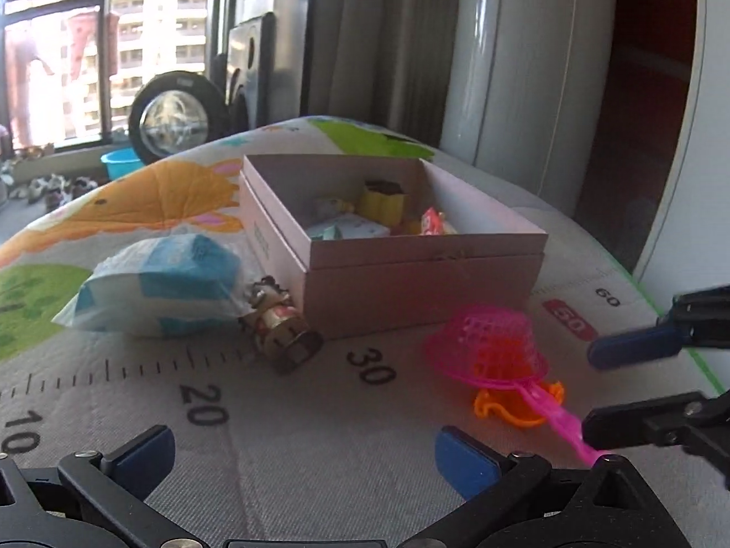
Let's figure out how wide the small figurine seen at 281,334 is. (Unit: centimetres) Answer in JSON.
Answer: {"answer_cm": 2.9}
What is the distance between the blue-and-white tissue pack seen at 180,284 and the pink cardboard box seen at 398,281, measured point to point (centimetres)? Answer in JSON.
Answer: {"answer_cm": 13.1}
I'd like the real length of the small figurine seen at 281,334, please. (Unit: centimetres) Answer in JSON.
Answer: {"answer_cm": 5.2}
